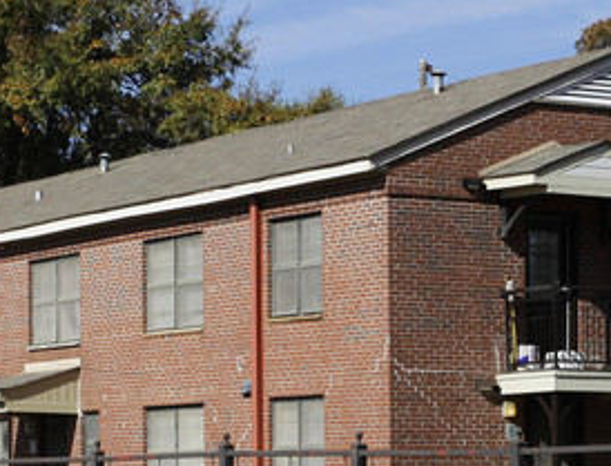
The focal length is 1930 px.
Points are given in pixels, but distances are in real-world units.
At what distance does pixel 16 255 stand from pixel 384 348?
10.3 m

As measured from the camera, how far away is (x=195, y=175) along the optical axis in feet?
104

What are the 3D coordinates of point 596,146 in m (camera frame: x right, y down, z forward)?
(4.03, -1.20, 26.89)

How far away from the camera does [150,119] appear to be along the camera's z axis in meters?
57.6

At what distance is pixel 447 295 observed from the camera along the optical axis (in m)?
27.1

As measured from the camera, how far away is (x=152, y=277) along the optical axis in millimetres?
31296

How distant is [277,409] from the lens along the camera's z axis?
2864 cm

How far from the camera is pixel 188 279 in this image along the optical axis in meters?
30.5

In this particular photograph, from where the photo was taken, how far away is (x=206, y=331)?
29989 mm

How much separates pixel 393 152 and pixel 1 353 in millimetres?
11147

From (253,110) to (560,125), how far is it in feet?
89.0

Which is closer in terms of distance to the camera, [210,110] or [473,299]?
[473,299]

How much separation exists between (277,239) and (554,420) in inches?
203

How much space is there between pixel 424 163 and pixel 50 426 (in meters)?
10.3

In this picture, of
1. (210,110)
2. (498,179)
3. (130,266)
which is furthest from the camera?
(210,110)

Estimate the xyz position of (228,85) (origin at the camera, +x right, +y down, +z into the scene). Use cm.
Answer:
(-236, -450, 5953)

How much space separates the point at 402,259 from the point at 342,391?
2.13m

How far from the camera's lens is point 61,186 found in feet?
126

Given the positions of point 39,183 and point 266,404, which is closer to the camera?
point 266,404

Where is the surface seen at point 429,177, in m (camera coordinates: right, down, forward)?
(1.72, -0.77, 27.02)

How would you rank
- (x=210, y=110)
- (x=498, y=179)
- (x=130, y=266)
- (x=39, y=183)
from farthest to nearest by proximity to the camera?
(x=210, y=110)
(x=39, y=183)
(x=130, y=266)
(x=498, y=179)

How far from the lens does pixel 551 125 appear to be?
28552mm

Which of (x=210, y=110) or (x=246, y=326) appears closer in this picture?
(x=246, y=326)
